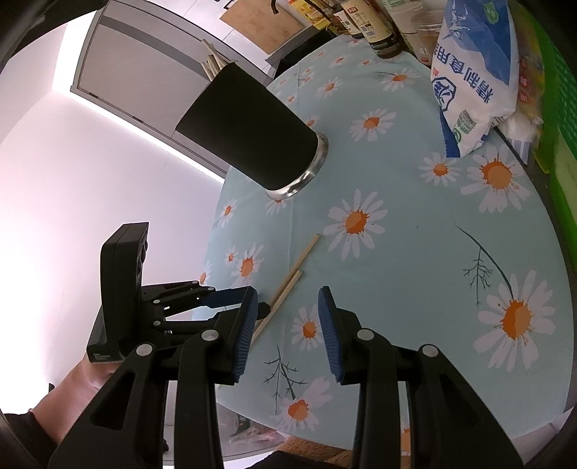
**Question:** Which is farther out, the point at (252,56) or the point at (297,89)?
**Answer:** the point at (252,56)

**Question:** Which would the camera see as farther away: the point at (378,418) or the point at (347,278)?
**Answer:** the point at (347,278)

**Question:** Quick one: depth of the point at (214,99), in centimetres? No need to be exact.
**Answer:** 18 centimetres

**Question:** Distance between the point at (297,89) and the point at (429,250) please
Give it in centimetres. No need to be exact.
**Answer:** 49 centimetres

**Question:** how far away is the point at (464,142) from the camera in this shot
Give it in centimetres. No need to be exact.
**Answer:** 12 centimetres

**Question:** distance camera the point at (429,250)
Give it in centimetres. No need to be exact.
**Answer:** 13 centimetres

